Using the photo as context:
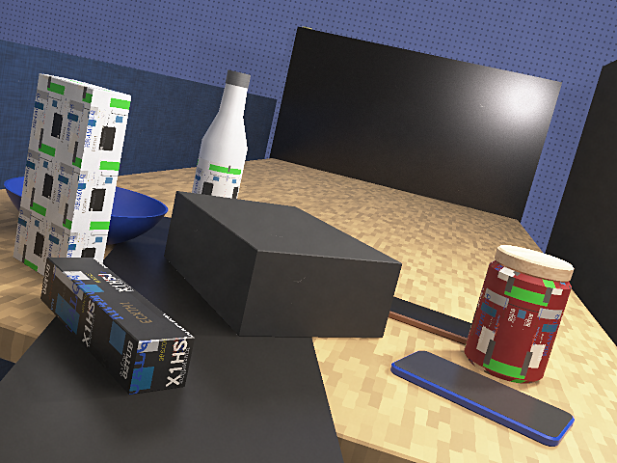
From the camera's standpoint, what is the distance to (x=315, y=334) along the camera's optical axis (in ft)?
2.016

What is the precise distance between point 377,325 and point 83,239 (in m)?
0.297

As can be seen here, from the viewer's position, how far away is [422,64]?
7.006ft

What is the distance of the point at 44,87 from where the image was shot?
1.974ft

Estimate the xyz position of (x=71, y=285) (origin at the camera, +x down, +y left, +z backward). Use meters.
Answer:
(0.042, 0.186, -0.505)

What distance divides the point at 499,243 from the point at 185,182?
2.430 ft

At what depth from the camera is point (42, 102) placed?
1.982 feet

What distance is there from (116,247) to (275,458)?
43.6 cm

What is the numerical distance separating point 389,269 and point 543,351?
16.6 centimetres

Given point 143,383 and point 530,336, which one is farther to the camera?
point 530,336

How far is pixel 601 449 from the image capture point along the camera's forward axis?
521 millimetres

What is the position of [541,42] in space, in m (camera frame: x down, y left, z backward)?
(-0.982, -1.213, -3.346)

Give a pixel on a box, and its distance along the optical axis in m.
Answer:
(70, 171), 0.579 m

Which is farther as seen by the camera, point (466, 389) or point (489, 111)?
point (489, 111)

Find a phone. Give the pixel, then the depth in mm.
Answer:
(430,320), 736 mm

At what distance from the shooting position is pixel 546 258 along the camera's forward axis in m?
0.632

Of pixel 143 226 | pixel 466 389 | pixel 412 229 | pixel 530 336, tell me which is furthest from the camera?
pixel 412 229

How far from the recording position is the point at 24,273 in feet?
2.006

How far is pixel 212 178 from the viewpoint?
2.690 feet
